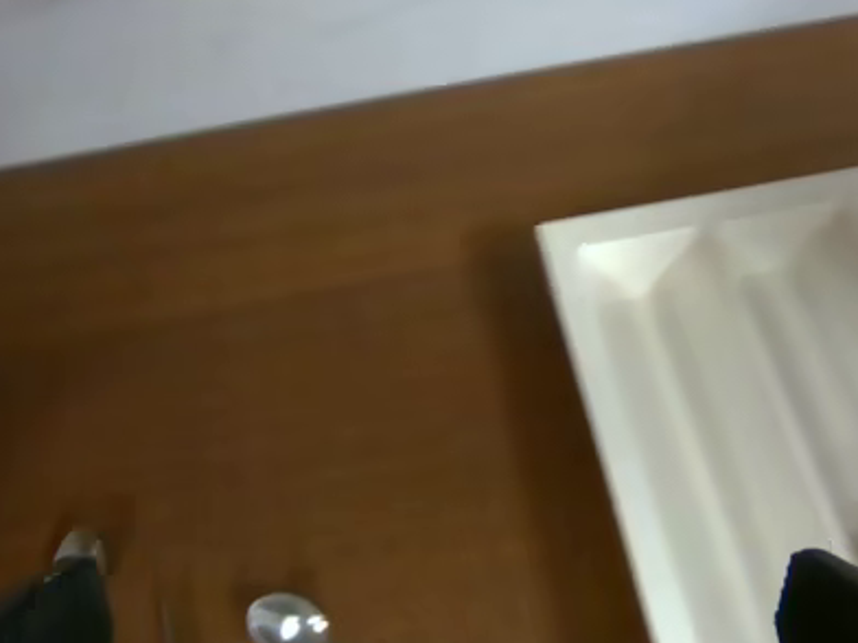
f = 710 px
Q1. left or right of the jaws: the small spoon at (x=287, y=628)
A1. left

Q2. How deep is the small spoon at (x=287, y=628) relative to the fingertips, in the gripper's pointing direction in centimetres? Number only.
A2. 18.2

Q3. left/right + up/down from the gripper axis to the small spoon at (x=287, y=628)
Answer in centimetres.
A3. left by 8.1; down by 21.1

